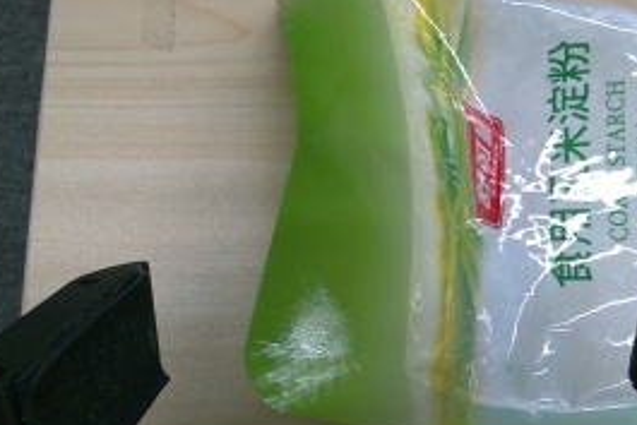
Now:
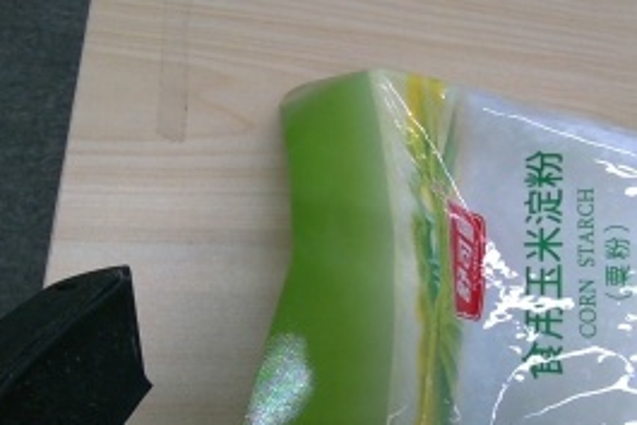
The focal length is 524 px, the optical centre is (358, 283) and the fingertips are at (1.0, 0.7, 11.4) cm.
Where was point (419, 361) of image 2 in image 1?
[440, 264]
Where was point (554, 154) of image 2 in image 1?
[579, 44]
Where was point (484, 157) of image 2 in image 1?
[502, 52]
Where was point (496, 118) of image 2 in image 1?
[514, 8]
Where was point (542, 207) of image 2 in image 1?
[566, 105]
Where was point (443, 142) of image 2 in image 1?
[457, 38]
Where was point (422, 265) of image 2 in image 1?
[440, 164]
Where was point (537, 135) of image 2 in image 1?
[560, 24]
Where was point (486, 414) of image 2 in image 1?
[509, 325]
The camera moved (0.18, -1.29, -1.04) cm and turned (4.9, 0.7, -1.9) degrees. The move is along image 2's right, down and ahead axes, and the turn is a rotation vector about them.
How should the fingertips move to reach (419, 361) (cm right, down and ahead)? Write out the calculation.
In image 1: (440, 264)
Lens distortion: small
Corrected for the turn = (440, 264) rotated by (-4.9, -0.7, 1.9) degrees = (433, 311)
Disparity in y = 311 - 361 = -50 px
Pixels from centre = 311 - 283 = 28 px
Depth = (focal length × move down - pixels from centre × move ahead) / disparity = (524 × (-1.29) - 28 × (-1.04)) / (-50) = (-675.96 - (-29.12)) / (-50) = -646.84 / (-50) = 12.9 cm
Right of the camera = (x - centre x) × depth / focal length = (419 - 358) × 12.9 / 524 = 1.5 cm
Down from the camera = (y - centre y) × depth / focal length = (361 - 283) × 12.9 / 524 = 1.9 cm
Offset = (right, down, depth) - fingertips = (1.5, 1.9, 12.9) - (1.0, 0.7, 11.4) = (0.5, 1.2, 1.5) cm
Would the fingertips close on that exact spot? maybe
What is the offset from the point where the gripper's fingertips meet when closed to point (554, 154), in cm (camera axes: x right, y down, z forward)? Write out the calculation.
In image 1: (579, 44)
Lens distortion: small
Corrected for the turn = (579, 44) rotated by (-4.9, -0.7, 1.9) degrees = (571, 104)
Disparity in y = 104 - 154 = -50 px
Pixels from centre = 104 - 283 = -179 px
Depth = (focal length × move down - pixels from centre × move ahead) / disparity = (524 × (-1.29) - (-179) × (-1.04)) / (-50) = (-675.96 - 186.16) / (-50) = -862.12 / (-50) = 17.2 cm
Right of the camera = (x - centre x) × depth / focal length = (554 - 358) × 17.2 / 524 = 6.4 cm
Down from the camera = (y - centre y) × depth / focal length = (154 - 283) × 17.2 / 524 = -4.2 cm
Offset = (right, down, depth) - fingertips = (6.4, -4.2, 17.2) - (1.0, 0.7, 11.4) = (5.4, -4.9, 5.8) cm
Would the fingertips close on that exact spot? no
